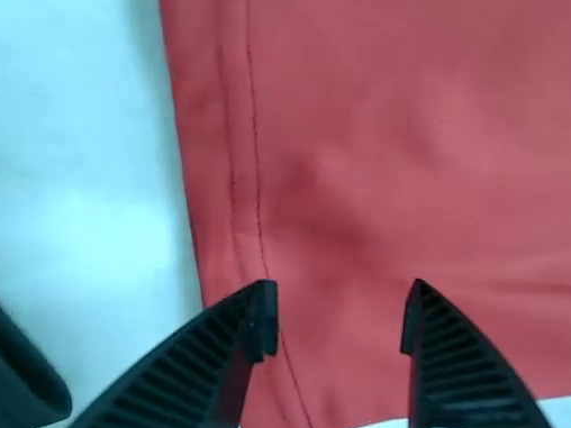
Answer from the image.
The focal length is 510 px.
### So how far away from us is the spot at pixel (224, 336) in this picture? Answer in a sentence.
The distance from the camera to the spot at pixel (224, 336) is 11.0 cm.

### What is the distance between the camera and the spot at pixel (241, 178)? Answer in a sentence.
The range from the camera to the spot at pixel (241, 178) is 14.1 cm.

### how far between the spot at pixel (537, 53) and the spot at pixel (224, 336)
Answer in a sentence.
From the spot at pixel (537, 53) to the spot at pixel (224, 336) it is 10.3 cm.

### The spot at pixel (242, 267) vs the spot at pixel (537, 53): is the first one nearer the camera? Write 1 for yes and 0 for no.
0

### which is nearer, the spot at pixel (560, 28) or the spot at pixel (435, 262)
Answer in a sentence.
Of the spot at pixel (560, 28) and the spot at pixel (435, 262), the camera is closer to the spot at pixel (560, 28).

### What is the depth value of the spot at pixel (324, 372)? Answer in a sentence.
The z-distance from the camera to the spot at pixel (324, 372) is 17.6 cm.

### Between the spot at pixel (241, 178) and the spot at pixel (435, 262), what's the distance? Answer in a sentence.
The real-world distance between the spot at pixel (241, 178) and the spot at pixel (435, 262) is approximately 6.5 cm.

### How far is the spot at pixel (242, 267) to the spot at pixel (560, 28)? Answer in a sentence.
Taking depth into account, the spot at pixel (242, 267) and the spot at pixel (560, 28) are 10.5 cm apart.

